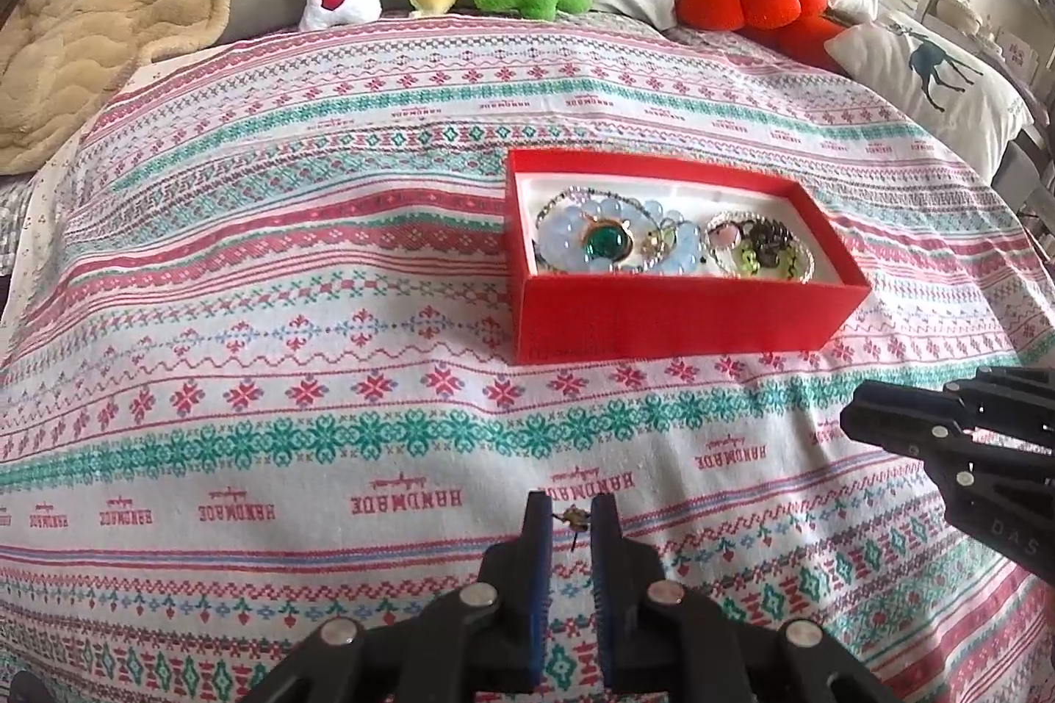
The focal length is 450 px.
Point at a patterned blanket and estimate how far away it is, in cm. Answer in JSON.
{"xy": [267, 411], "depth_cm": 14.6}
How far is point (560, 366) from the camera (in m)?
0.20
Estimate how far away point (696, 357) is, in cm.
22.1
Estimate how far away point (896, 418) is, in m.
0.14
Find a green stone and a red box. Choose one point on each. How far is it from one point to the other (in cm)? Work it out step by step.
Green stone: at (606, 242), depth ≈ 18.4 cm
Red box: at (569, 317), depth ≈ 17.8 cm
Difference in the image plane ≈ 3.8 cm
Depth difference = 18.4 − 17.8 = 0.6 cm
Distance = √(difference in the image plane² + depth difference²) = √(3.8² + 0.6²) = 3.8 cm
